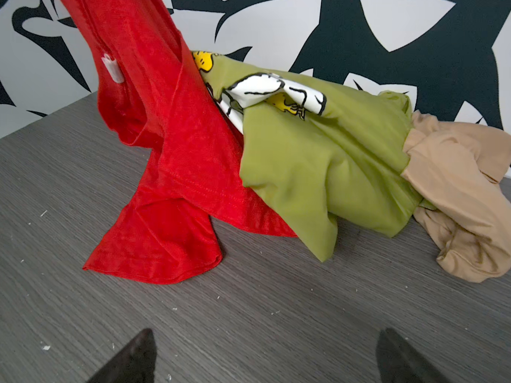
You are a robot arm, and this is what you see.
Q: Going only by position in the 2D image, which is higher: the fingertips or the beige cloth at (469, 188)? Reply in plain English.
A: In the 2D image, the beige cloth at (469, 188) appears higher than the fingertips.
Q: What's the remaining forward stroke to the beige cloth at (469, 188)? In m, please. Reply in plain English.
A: I'd say 0.164 metres.
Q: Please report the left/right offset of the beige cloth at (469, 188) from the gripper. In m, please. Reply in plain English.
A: From here, 0.204 metres to the right.
